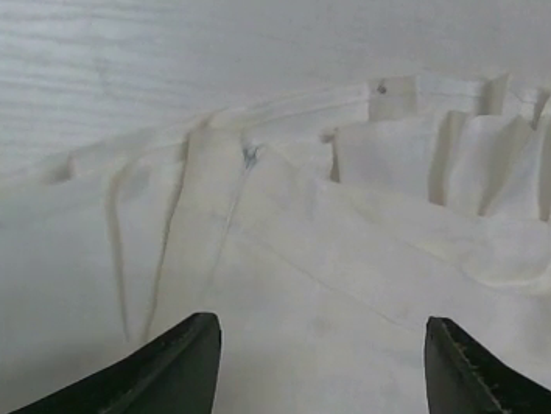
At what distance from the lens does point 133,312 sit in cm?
21.1

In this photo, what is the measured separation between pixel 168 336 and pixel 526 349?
10.18 inches

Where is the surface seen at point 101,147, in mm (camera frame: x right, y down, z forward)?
(-55, -19, 206)

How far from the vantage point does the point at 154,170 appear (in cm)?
21.5

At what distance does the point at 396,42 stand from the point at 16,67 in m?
0.154

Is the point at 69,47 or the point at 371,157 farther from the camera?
the point at 371,157

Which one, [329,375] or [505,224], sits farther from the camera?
[505,224]

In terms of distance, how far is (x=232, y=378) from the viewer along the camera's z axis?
23.0 centimetres

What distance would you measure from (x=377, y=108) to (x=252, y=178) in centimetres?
7.0

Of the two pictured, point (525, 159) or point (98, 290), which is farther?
point (525, 159)

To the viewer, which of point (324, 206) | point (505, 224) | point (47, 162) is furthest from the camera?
point (505, 224)

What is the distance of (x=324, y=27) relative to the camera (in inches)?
9.89

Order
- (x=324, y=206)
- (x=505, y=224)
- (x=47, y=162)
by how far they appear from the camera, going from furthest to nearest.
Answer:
(x=505, y=224) > (x=324, y=206) > (x=47, y=162)

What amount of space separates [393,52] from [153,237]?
0.134m

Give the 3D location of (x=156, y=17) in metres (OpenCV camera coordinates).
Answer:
(-0.039, -0.063, 0.215)

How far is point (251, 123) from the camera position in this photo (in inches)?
9.22

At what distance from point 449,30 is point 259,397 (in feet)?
0.619

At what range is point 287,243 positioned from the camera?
0.789 ft

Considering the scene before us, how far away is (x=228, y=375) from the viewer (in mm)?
229

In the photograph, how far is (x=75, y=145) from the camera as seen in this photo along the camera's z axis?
0.661ft

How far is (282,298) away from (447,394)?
0.134 m

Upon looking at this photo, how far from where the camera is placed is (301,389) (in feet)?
0.808

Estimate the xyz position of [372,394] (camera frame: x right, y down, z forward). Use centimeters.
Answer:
(4.3, 8.3, 26.2)
